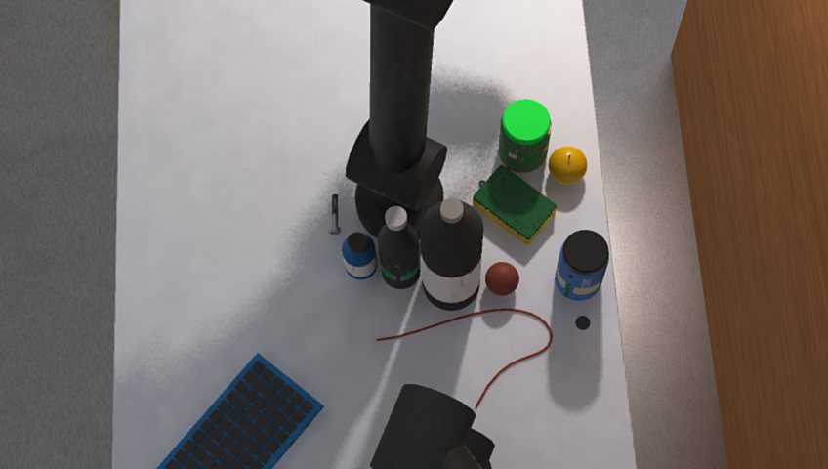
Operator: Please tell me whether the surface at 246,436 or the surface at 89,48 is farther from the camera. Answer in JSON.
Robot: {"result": "surface at 89,48"}
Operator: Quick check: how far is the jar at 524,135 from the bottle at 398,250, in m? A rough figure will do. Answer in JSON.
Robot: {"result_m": 0.3}
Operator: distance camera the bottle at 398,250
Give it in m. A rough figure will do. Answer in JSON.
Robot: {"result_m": 2.0}
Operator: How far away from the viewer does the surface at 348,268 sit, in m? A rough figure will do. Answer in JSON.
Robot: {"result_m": 2.1}
